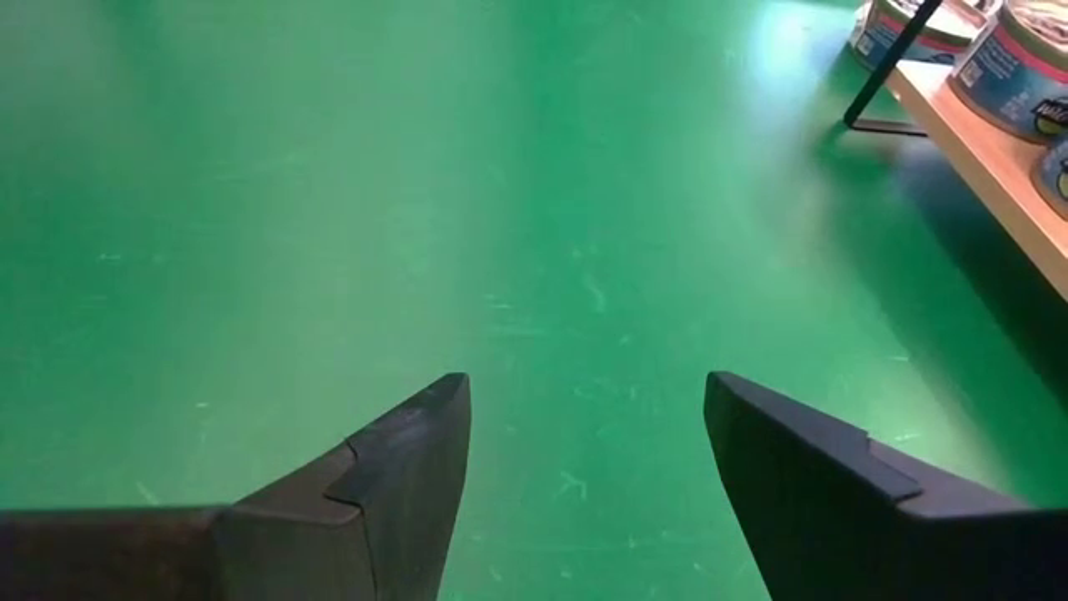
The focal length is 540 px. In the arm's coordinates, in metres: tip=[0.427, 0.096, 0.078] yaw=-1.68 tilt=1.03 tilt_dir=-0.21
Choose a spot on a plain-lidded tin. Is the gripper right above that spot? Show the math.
Plain-lidded tin: pixel (1010, 77)
Spot straight below the gripper: (532, 516)
Gap right in the image ≈ 0.242 m
Gap up in the image ≈ 0.216 m
Image right, in the arm's axes = (cos(yaw), sin(yaw)) = (cos(-1.68), sin(-1.68)) = (-0.109, -0.994)
Image up, in the arm's axes = (-sin(yaw), cos(yaw)) = (0.994, -0.109)
Move = gap right * image right + gap up * image up = 0.242 * (-0.109, -0.994) + 0.216 * (0.994, -0.109) = (0.188, -0.264) m
Goal = tip + move = (0.427, 0.096) + (0.188, -0.264) = (0.615, -0.168) m
Length of the move = sqrt(0.188^2 + (-0.264)^2) = 0.324 m
Lined up (within 0.02 m)? 0.324 >= 0.02, so no
